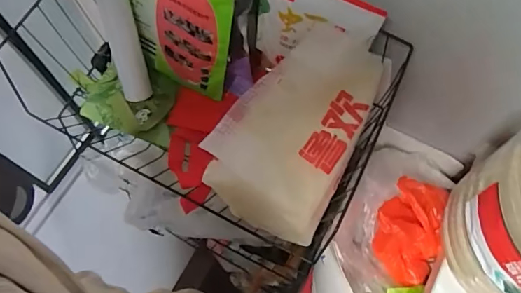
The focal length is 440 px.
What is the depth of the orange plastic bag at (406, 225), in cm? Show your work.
Edges: (416, 179), (399, 285)
Real size ≈ 17.1 cm
Apparent size = √((416 - 399)² + (285 - 179)²) = 107 px
Distance from the camera = focal length · real size / apparent size = 440 · 17.1 / 107 = 70.3 cm
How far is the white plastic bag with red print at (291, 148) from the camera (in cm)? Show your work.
Edges: (334, 27), (242, 219)
Real size ≈ 29.7 cm
Apparent size = √((334 - 242)² + (219 - 27)²) = 213 px
Distance from the camera = focal length · real size / apparent size = 440 · 29.7 / 213 = 61.4 cm
